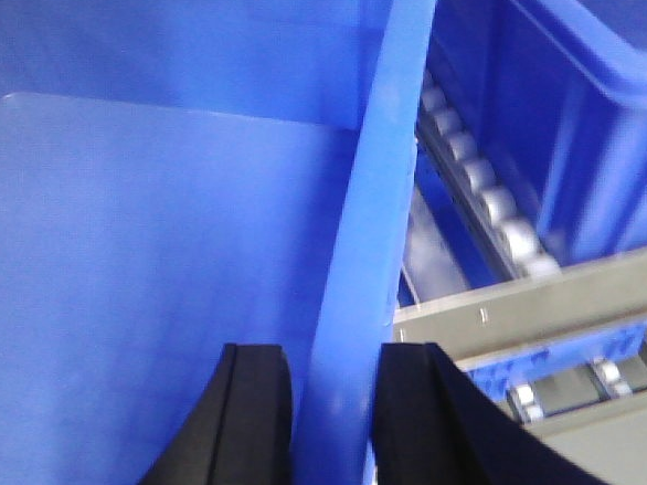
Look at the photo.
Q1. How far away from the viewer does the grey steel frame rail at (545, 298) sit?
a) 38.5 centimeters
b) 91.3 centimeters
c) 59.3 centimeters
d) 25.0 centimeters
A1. a) 38.5 centimeters

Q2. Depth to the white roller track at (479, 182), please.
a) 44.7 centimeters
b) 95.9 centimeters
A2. a) 44.7 centimeters

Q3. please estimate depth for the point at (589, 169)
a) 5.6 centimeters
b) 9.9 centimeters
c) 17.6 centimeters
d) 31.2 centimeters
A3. d) 31.2 centimeters

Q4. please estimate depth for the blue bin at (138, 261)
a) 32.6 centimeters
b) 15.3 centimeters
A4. a) 32.6 centimeters

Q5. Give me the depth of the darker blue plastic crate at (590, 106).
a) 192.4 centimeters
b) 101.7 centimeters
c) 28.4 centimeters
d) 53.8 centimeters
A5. c) 28.4 centimeters

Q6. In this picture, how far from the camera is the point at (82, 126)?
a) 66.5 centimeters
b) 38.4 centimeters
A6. b) 38.4 centimeters

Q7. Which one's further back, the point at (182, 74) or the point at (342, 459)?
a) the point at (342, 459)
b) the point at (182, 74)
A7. b) the point at (182, 74)

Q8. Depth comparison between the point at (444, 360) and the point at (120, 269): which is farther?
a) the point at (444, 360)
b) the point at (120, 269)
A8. b) the point at (120, 269)

